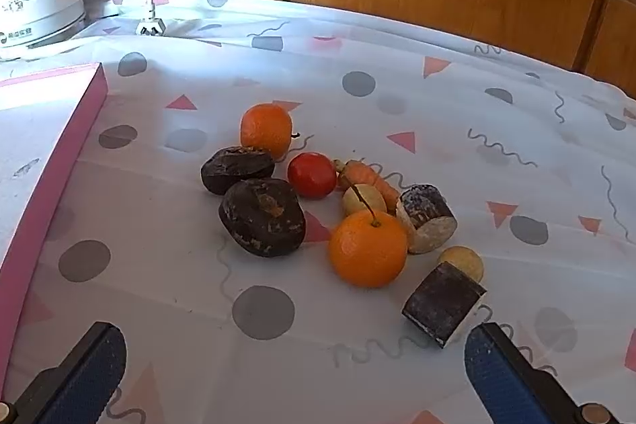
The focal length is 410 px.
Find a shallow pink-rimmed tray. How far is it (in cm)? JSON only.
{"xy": [62, 164], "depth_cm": 23.8}
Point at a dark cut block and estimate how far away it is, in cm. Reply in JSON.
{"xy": [443, 295], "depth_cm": 17.5}
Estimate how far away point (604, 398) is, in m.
0.156
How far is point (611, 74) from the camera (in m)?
0.404
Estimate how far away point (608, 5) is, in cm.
35.2
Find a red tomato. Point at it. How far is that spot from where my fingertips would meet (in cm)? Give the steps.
Where the fingertips would meet: pixel (297, 315), depth ≈ 12.9 cm
Red tomato: pixel (312, 174), depth ≈ 25.1 cm
Forward = object depth − fingertip depth = 25.1 − 12.9 = 12.2 cm
Right of the fingertips ≈ 1.0 cm
Down from the fingertips ≈ -5.3 cm
Straight-line distance = √(forward² + right² + down²) = √(12.2² + 1.0² + (-5.3)²) = 13.3 cm
